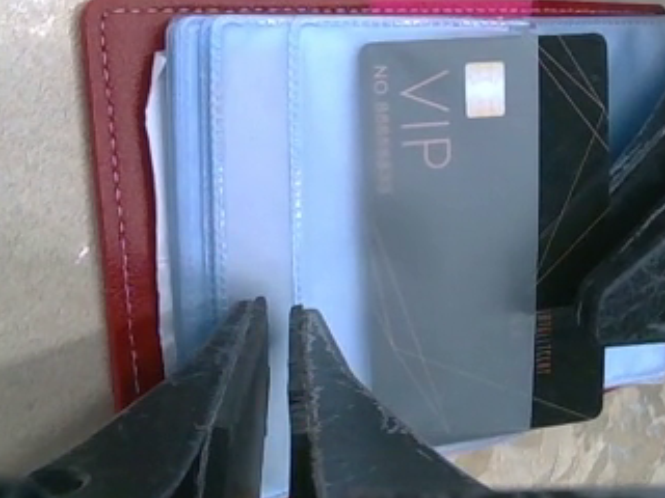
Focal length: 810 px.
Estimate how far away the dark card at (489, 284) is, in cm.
17.2
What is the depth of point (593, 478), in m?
0.252
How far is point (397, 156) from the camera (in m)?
0.157
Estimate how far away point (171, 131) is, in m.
0.143
